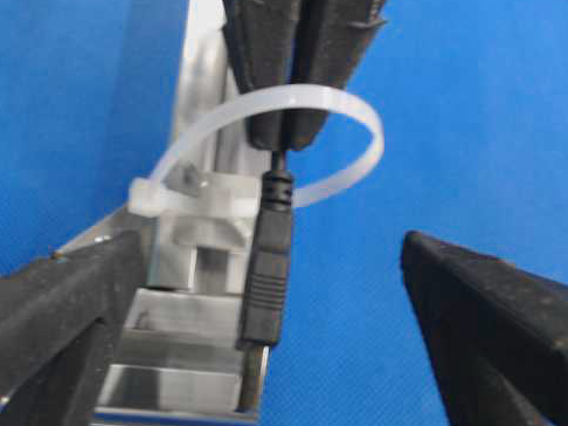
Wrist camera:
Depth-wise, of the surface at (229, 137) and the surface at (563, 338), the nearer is the surface at (563, 338).
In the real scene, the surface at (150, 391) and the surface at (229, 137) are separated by 3 inches, point to point.
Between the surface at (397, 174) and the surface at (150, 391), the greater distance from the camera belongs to the surface at (397, 174).
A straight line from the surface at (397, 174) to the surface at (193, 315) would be 3 inches long.
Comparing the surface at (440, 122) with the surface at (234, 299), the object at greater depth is the surface at (440, 122).
